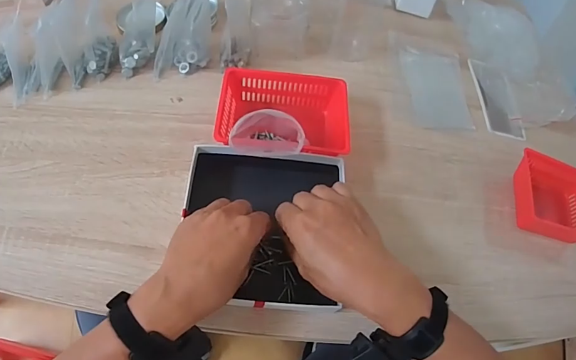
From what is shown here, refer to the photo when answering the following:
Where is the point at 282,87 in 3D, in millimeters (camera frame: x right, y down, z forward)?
(-5, -122, 501)

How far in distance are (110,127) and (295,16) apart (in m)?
0.325

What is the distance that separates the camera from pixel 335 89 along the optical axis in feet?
1.602

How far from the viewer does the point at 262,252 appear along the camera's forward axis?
1.362ft

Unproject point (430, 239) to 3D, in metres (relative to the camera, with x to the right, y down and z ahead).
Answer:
(0.181, 0.071, 0.456)

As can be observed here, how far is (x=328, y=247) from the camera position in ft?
1.089

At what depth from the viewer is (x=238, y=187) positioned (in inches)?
17.80

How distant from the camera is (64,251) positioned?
1.298 feet

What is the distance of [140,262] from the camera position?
0.405 meters

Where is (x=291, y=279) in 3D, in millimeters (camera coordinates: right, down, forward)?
(5, 108, 411)

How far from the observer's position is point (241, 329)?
1.249 ft

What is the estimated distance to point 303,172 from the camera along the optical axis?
46.0cm

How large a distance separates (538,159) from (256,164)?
1.318ft

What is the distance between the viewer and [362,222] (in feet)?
1.167
